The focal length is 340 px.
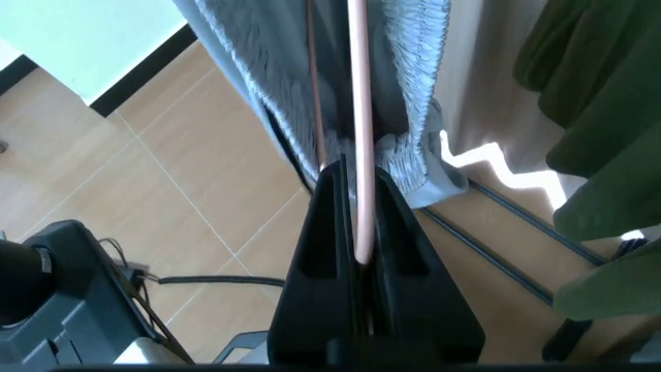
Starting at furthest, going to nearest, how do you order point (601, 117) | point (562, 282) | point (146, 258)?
point (146, 258) > point (562, 282) > point (601, 117)

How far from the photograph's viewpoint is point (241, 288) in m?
1.096

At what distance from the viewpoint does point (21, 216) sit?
153.1 centimetres

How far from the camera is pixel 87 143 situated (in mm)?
1611

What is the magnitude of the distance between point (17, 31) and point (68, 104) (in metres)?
0.451

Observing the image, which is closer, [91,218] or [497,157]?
[497,157]

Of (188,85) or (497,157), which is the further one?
(188,85)

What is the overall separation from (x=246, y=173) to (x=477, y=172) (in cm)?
80.9

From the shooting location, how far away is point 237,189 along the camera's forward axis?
1.261m

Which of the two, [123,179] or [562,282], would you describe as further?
[123,179]

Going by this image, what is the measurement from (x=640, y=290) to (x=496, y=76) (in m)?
0.502

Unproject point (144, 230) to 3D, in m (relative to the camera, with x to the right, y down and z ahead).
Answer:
(-0.726, 0.172, 1.307)

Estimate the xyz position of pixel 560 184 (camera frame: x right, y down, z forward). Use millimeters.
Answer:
(643, -7, 927)

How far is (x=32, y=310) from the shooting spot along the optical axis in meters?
0.364

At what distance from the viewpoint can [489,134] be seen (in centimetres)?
97.5

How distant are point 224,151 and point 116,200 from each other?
52.5cm

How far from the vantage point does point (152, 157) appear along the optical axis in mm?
1457

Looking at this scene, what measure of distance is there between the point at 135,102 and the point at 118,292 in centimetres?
155.2

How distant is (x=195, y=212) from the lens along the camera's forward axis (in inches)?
50.09

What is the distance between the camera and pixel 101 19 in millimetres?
1518

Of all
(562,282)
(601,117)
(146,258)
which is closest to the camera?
(601,117)

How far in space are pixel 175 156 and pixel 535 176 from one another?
1336mm

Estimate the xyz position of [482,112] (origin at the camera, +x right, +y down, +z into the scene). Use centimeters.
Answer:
(41.3, -20.1, 89.8)
